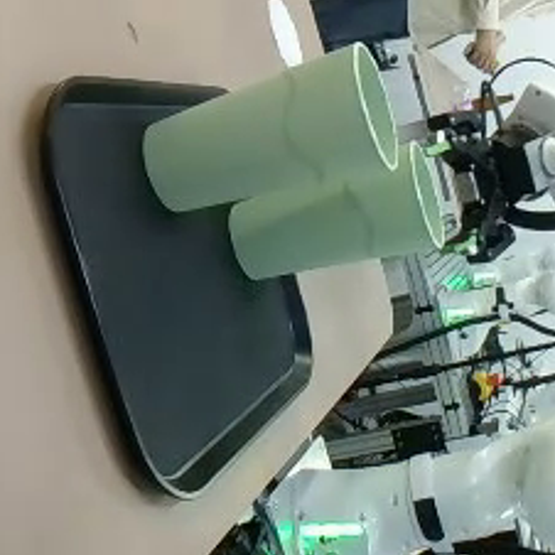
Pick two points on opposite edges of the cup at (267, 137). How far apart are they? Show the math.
Real size ≈ 7.0 cm
Edge pixels: (256, 84), (279, 189)
Apparent size = √((279 − 256)² + (189 − 84)²) = 107 px
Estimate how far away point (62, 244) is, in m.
0.47
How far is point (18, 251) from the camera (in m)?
0.43
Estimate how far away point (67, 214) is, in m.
0.46
